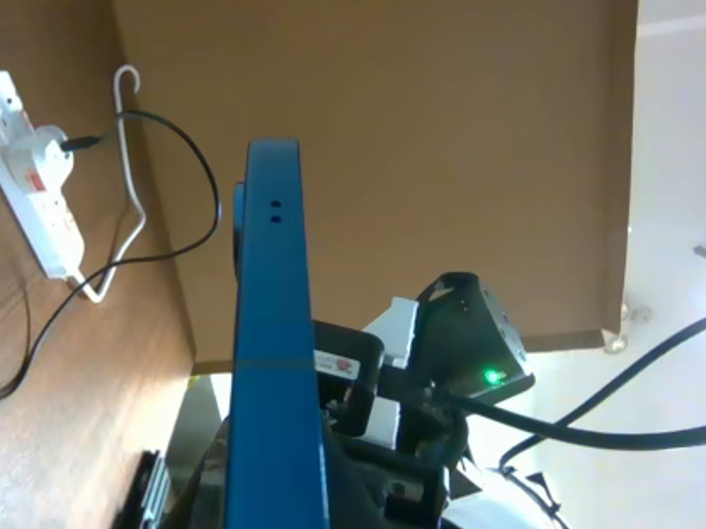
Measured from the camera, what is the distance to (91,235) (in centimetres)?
64.1

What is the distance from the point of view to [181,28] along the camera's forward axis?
32.75 inches

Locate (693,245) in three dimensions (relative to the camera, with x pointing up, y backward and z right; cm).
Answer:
(9.0, -275.3, 155.0)

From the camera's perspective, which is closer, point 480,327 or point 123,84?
point 480,327

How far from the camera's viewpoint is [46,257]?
517 millimetres

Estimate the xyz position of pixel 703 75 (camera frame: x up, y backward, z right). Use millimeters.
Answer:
(743, -2324, 1359)

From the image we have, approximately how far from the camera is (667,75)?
91.14 inches

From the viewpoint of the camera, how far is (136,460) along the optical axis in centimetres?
71.0

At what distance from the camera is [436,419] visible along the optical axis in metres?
0.303

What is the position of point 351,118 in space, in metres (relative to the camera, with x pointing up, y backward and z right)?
(0.238, -0.900, -0.005)

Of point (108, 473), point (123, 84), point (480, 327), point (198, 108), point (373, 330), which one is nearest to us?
point (373, 330)

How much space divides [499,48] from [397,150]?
21.6 centimetres

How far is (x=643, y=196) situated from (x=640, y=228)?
0.542 ft

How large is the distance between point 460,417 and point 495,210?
28.40 inches

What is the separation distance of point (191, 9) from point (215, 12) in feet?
0.125

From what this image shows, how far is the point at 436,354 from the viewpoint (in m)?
0.292

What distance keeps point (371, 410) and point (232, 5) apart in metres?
0.772

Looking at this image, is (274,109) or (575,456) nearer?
(274,109)

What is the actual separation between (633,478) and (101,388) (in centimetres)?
356.6

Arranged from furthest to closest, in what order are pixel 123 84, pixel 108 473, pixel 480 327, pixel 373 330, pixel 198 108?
pixel 198 108
pixel 123 84
pixel 108 473
pixel 480 327
pixel 373 330

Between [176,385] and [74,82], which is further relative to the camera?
[176,385]

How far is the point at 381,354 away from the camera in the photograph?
212 mm

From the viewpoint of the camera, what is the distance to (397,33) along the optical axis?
2.811 feet
